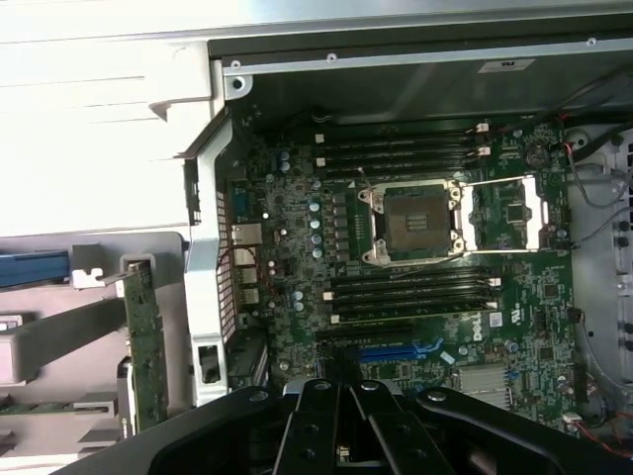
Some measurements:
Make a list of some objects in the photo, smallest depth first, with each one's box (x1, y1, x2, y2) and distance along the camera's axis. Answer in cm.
- blue plastic part: [0, 251, 70, 288], 28.5 cm
- green circuit board: [121, 261, 168, 431], 31.0 cm
- blue plastic part: [232, 189, 248, 216], 34.2 cm
- blue plastic part: [360, 337, 444, 363], 34.8 cm
- green circuit board: [227, 119, 580, 429], 34.8 cm
- metal CPU socket: [385, 190, 451, 252], 35.0 cm

